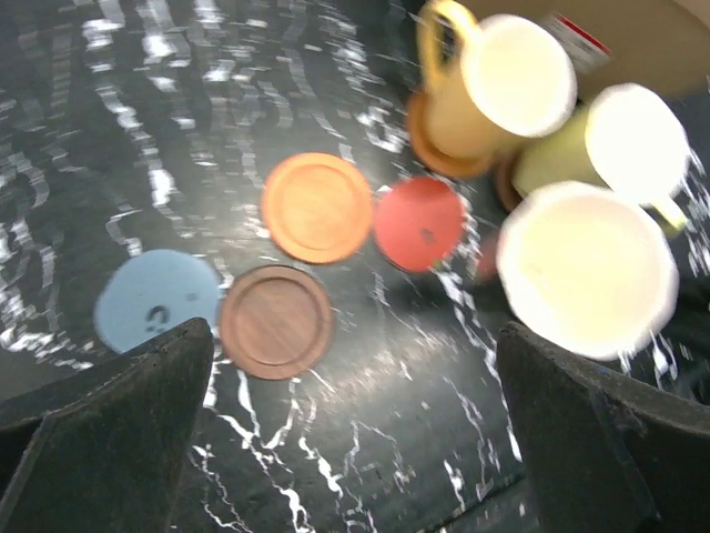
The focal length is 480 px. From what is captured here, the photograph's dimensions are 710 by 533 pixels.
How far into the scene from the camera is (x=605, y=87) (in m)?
0.420

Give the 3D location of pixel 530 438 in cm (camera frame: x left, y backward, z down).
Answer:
(-4.4, -11.9, 4.3)

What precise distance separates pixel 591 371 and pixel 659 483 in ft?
0.108

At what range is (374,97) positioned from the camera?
0.414 meters

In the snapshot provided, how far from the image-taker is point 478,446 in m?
0.417

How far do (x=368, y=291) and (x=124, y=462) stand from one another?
0.314 m

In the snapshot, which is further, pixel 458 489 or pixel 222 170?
pixel 458 489

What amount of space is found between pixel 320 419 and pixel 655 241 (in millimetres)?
269

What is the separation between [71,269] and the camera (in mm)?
349

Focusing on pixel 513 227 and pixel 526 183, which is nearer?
pixel 513 227

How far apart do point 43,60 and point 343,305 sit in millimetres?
290

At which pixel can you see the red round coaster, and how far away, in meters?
[418,223], 0.414 meters

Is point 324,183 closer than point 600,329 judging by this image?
No

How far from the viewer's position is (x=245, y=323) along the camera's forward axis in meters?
0.370

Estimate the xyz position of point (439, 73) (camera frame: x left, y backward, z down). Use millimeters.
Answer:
(-69, -390, -157)

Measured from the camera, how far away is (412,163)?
419 millimetres

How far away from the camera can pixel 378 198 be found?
40.8 centimetres

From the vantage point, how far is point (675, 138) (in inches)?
13.47
